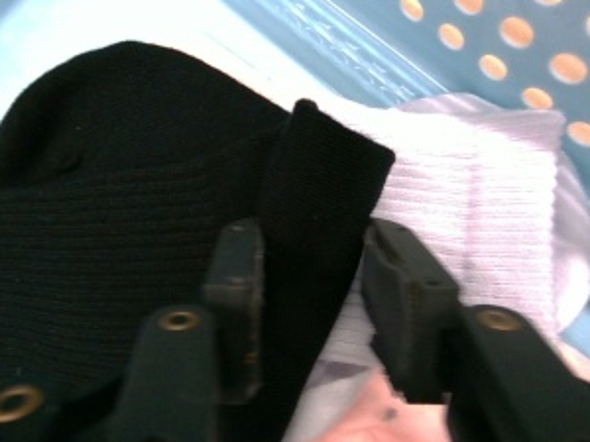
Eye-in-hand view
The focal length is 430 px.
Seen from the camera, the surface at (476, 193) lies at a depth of 4 inches.
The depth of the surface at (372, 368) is 4 inches.
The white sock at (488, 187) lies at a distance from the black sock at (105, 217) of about 4 inches.
